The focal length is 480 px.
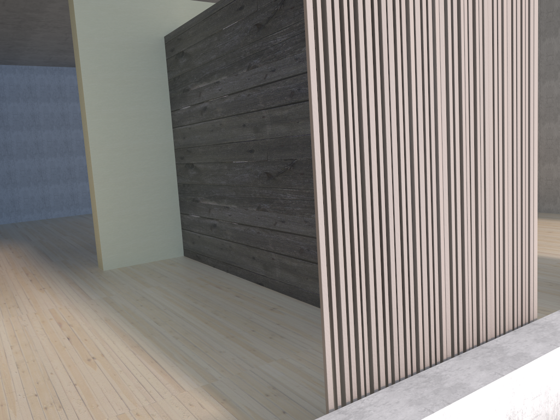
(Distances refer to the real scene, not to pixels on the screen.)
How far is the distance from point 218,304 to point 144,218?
68.8 inches

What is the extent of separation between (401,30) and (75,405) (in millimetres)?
1921

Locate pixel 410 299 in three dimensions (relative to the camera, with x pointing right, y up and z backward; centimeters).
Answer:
(42, -29, -157)

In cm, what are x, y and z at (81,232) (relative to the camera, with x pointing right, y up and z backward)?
(-287, -32, -703)

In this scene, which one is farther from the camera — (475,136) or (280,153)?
(280,153)

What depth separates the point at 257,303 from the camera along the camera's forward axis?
3240 mm

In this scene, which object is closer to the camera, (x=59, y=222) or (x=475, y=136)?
(x=475, y=136)

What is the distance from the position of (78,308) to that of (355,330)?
2.53 metres

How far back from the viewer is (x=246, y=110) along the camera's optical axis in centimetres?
352

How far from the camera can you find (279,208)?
3312 mm

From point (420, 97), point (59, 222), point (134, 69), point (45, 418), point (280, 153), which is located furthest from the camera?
point (59, 222)

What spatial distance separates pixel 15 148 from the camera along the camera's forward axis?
8.63 meters

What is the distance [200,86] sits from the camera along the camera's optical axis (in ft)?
13.5

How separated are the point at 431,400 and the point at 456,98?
37.9 inches

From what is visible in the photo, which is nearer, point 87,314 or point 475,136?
point 475,136

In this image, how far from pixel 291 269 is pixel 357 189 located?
1935 millimetres

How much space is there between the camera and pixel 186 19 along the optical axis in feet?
15.6

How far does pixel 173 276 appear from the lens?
4106mm

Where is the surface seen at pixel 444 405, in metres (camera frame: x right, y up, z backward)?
(0.47, -0.55, -1.38)

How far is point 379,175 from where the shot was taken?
57.8 inches

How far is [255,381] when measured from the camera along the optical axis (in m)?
2.15

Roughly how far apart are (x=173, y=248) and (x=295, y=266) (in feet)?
6.53

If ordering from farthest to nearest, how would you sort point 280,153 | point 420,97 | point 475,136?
1. point 280,153
2. point 475,136
3. point 420,97
